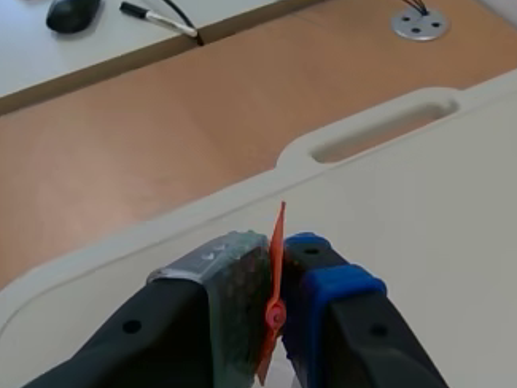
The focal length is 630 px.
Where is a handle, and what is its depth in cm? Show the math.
Position in the image: (350, 135)
Edge pixels: (277, 167), (461, 92)
Apparent size = √((461 − 277)² + (167 − 92)²) = 199 px
Real size ≈ 12.8 cm
Depth = focal length × real size ÷ apparent size = 630 × 12.8 ÷ 199 = 40.5 cm
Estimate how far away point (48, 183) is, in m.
0.676
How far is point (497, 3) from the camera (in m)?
0.833
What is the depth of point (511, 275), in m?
0.316
